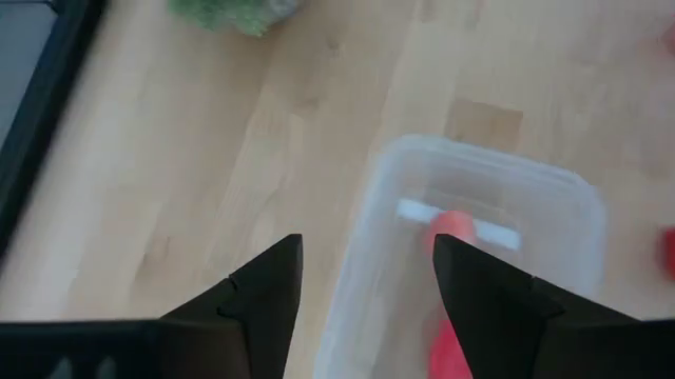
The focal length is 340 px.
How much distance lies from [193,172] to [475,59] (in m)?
0.226

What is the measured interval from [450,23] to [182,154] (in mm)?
226

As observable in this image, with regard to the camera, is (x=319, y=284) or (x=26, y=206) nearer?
(x=319, y=284)

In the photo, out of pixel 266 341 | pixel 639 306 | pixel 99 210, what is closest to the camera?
pixel 266 341

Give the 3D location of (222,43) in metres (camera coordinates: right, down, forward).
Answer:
(-0.096, -0.120, 0.274)

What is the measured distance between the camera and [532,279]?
2.90 inches

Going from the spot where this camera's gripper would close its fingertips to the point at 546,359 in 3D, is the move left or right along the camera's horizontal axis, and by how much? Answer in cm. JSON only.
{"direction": "right", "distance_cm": 2.5}

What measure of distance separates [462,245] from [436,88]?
17.9 cm

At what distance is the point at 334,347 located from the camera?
0.755 ft

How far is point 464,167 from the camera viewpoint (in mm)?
236

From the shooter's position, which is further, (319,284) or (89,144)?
(89,144)

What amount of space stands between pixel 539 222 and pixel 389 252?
100 mm

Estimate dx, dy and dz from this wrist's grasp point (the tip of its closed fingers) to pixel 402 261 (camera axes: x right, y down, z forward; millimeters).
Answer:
(32, 28, 122)

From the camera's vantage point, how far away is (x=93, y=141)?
277 millimetres

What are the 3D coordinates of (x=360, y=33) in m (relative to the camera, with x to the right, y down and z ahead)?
(0.015, -0.122, 0.260)

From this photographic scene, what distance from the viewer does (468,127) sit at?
0.783 feet

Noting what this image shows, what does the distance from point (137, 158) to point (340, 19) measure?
194 millimetres

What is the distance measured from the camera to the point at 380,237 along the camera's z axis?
23.5 centimetres

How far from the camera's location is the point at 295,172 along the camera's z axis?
0.252 meters

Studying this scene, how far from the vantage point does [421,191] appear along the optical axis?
237mm

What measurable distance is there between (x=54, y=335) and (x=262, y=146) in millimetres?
230

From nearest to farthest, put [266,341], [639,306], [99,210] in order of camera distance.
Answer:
1. [266,341]
2. [639,306]
3. [99,210]

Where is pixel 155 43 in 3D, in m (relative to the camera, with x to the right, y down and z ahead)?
(-0.154, -0.124, 0.282)

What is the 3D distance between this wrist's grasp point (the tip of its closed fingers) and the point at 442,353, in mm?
110

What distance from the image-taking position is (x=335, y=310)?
23.3 cm

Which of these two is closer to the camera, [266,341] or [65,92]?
[266,341]

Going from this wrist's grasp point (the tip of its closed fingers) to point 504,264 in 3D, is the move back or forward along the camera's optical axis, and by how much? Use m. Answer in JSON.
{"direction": "back", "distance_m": 0.028}
